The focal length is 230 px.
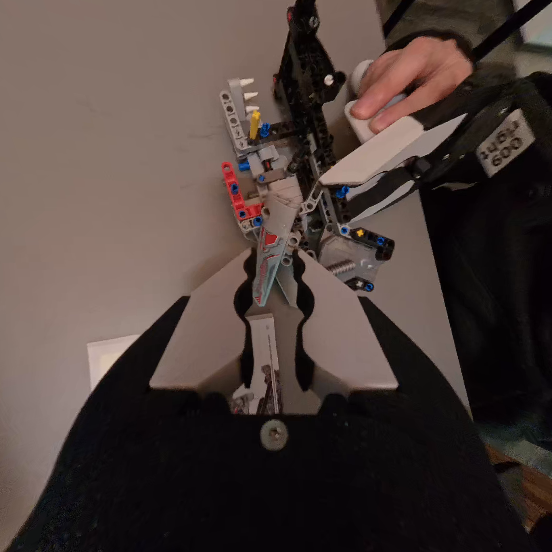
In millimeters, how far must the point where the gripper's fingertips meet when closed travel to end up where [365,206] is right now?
97

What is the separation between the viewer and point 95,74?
0.16 metres

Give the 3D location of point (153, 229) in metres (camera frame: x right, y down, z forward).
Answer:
(-0.088, -0.033, 0.166)

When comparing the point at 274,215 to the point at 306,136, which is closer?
the point at 274,215

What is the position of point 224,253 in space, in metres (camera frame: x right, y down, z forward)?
(-0.041, -0.018, 0.183)

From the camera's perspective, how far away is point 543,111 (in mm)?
164

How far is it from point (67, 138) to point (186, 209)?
83 millimetres

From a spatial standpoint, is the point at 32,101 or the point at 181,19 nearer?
the point at 32,101

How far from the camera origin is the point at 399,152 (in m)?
0.14

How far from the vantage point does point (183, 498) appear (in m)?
0.04

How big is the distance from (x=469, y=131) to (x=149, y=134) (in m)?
0.23

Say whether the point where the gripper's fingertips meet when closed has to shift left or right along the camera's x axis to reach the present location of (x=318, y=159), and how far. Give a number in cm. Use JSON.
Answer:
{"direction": "right", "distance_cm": 3.0}

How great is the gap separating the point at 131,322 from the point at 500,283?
0.34 meters

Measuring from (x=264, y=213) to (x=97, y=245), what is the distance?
113 mm

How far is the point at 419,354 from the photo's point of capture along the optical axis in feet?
0.24

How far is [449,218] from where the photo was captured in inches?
10.64

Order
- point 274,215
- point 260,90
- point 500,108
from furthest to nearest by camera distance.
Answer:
point 260,90, point 500,108, point 274,215

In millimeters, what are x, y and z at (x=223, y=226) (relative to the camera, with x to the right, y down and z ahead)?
(-41, -39, 184)

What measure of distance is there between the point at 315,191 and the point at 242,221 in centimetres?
5.7

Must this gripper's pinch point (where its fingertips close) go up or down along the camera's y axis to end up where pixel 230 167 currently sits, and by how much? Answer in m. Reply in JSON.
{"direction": "up", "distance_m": 0.058}

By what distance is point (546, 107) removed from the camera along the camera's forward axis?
0.540ft

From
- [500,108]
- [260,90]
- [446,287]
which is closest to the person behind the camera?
[500,108]

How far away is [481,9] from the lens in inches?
61.77

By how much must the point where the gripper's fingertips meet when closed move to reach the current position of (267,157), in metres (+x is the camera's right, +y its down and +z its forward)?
(-0.006, -0.075, 0.023)

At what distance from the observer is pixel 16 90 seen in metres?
0.14

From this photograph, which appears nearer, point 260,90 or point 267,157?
point 267,157

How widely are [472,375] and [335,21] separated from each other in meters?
0.41
